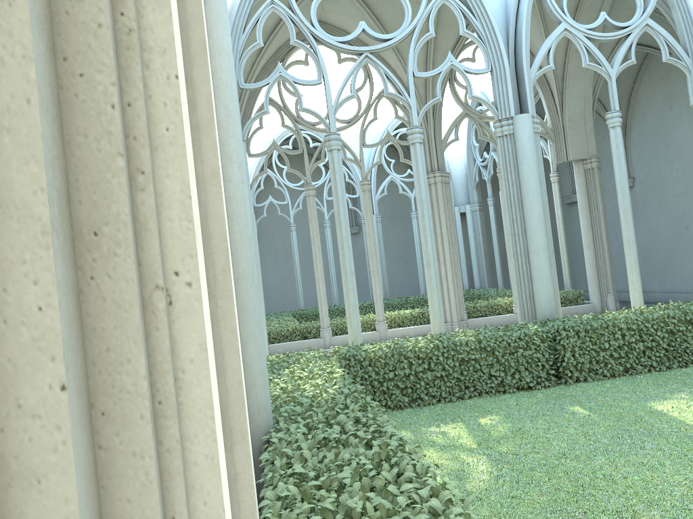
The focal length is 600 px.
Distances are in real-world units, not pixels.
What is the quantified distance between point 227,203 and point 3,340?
386 cm

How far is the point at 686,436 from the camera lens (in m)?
5.53

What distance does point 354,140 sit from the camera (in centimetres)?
2363

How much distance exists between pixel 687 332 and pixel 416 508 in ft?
24.8

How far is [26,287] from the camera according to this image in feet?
1.15

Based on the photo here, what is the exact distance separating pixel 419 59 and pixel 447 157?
1020 centimetres

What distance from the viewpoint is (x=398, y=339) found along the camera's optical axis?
857cm

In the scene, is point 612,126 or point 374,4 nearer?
point 612,126

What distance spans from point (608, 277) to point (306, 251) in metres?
14.4

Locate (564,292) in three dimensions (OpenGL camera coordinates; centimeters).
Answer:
(543, -84, -1498)

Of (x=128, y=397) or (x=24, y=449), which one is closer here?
(x=24, y=449)

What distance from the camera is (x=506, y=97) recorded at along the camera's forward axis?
929 cm

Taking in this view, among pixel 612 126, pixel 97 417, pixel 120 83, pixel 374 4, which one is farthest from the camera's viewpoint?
pixel 374 4

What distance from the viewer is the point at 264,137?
939 inches

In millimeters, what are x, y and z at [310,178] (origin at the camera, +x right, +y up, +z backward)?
(-823, 1839, -13649)

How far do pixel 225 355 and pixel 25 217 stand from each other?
509 millimetres

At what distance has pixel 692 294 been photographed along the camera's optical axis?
17.3m

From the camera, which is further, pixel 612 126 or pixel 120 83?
pixel 612 126

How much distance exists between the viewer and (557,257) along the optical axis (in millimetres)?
25105

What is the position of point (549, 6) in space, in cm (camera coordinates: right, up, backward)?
(323, 403, -954)

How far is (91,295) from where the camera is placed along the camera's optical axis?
1.30 feet

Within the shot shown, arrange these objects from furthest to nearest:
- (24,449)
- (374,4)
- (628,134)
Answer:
(628,134), (374,4), (24,449)

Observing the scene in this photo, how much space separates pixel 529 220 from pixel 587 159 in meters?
6.23
